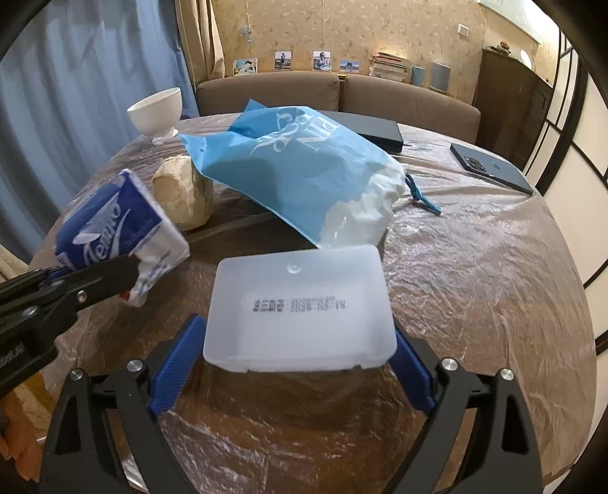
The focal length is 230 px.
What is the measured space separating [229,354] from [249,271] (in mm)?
39

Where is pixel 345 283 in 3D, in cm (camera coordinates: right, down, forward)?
(2.2, 1.1, 9.7)

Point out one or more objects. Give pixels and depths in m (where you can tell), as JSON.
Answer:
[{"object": "white translucent plastic box", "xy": [300, 304], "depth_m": 0.095}, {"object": "dark flat case", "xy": [376, 129], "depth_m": 0.228}, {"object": "blue drawstring bag", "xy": [296, 167], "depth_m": 0.124}, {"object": "crumpled beige paper wad", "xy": [182, 194], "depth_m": 0.128}, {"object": "phone", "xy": [490, 171]}]

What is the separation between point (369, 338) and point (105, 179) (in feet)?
1.192

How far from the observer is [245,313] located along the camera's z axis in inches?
3.82

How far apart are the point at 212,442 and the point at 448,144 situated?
1.316 feet

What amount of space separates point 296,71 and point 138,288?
1602mm

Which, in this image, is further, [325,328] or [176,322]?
[176,322]

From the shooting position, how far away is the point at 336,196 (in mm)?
122

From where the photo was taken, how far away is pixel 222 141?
14.6 centimetres

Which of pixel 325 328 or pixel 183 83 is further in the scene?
pixel 183 83

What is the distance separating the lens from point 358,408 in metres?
0.092

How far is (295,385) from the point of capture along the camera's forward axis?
10.2 centimetres

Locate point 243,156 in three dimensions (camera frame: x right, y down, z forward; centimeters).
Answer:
(-3.0, -5.9, 12.9)

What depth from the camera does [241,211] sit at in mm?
174

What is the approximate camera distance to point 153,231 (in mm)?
105

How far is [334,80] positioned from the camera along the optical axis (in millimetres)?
1095

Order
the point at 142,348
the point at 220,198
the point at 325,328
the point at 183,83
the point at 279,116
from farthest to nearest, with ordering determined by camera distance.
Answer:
the point at 183,83 > the point at 220,198 > the point at 279,116 > the point at 142,348 > the point at 325,328
